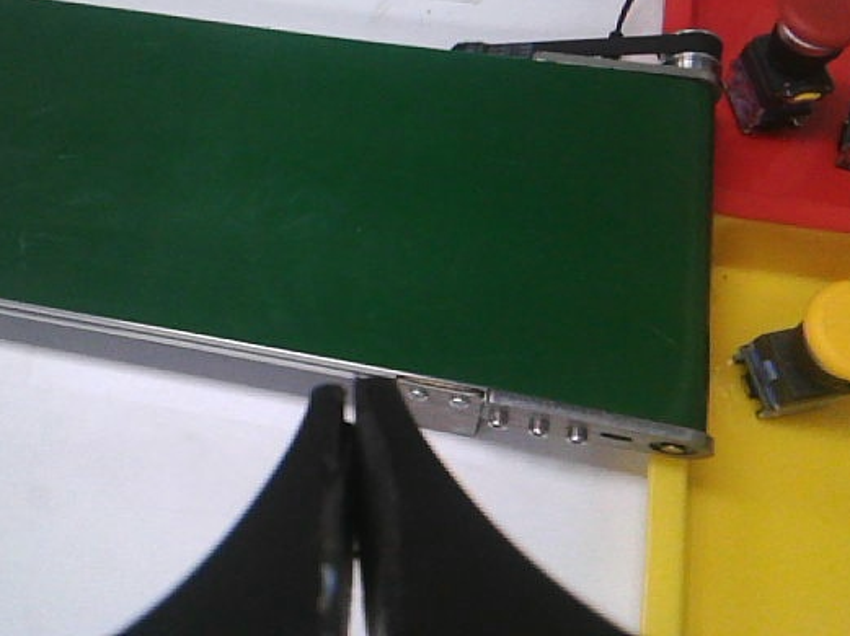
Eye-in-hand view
Input: Work out how much the end effector should move sideways and vertically to point at the red button near (826, 8). In millimetres, please. Answer in a sentence.
Output: The move is 198 millimetres to the right and 37 millimetres up.
Input: Please tell me the depth of the red button near (826, 8) as seen from the camera. In millimetres, please. Answer in a sentence.
Output: The red button near (826, 8) sits about 343 millimetres away.
Input: Euclidean distance, fingertips → the yellow tray near (761, 525), in millimetres? Tell me briefly.
Output: approx 285 millimetres
